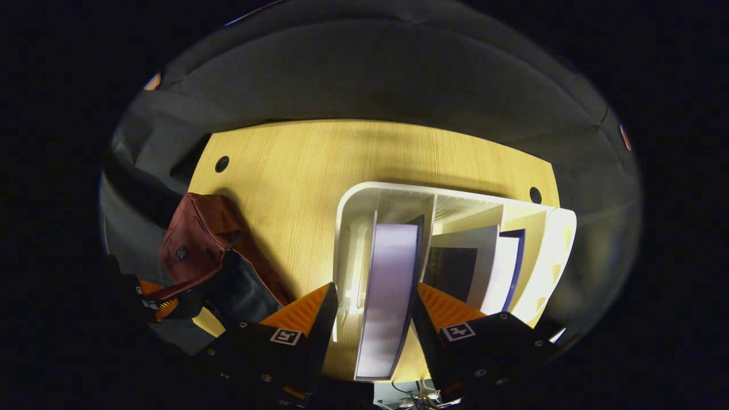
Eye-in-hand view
Prompt: What is the distance between the camera and the upright pale book at pixel (x=390, y=285)?
Response: around 13cm

Prompt: Find the distance between the white bookshelf at pixel (x=353, y=199) and the camera.
Response: around 17cm

Prompt: How far is the point at (x=295, y=211) from where the picture was taken?
Response: around 35cm

Prompt: How far does the camera sit from the point at (x=315, y=296)?
Response: around 12cm

Prompt: Quick one: depth of the point at (x=265, y=256)?
Response: around 34cm

Prompt: Work out how far the point at (x=420, y=324) is from the camera's viewpoint.
Response: around 10cm

